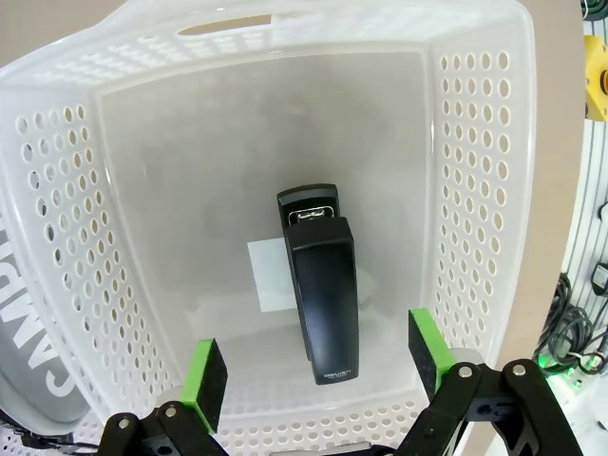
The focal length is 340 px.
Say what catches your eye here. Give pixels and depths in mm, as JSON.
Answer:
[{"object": "small black stapler", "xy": [321, 284], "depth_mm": 156}]

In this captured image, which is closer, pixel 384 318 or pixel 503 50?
pixel 503 50

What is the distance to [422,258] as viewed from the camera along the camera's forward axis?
21.4 cm

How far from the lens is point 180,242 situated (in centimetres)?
19.2

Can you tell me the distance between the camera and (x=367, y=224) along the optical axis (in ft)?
0.658

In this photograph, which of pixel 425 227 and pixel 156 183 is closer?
pixel 156 183

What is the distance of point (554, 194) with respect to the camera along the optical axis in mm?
210

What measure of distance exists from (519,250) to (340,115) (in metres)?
0.111

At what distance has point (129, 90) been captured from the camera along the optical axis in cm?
15.5

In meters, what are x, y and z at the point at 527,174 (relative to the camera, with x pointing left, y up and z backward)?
(-0.090, 0.024, -0.118)

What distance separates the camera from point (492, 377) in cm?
9.2

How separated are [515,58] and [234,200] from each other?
6.07 inches

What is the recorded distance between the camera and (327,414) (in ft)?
0.834

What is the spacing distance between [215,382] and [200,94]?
0.136 m

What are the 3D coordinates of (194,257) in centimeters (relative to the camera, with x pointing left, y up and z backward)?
(6.5, -1.4, -19.6)

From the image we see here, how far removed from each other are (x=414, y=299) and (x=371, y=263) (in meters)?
0.046

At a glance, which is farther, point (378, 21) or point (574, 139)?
point (574, 139)

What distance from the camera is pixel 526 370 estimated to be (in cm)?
8.6
